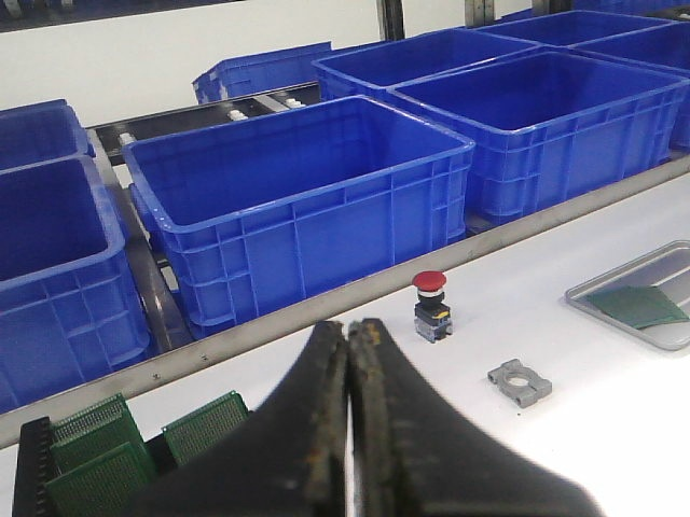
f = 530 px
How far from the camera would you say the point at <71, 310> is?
53.7 cm.
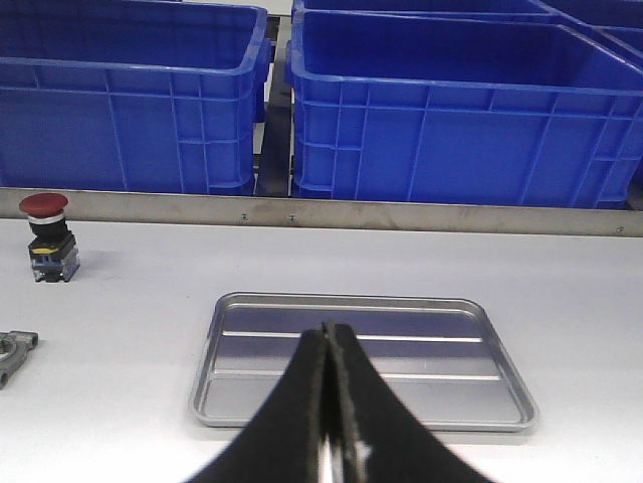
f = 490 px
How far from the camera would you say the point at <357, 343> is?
10.2 cm.
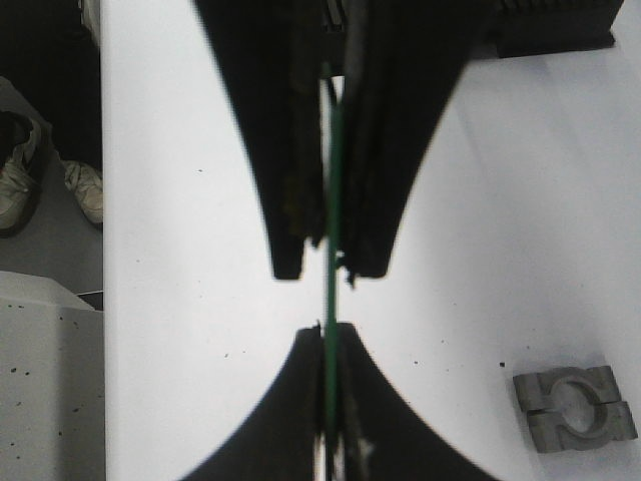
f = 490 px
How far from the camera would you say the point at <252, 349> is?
27.1 cm.
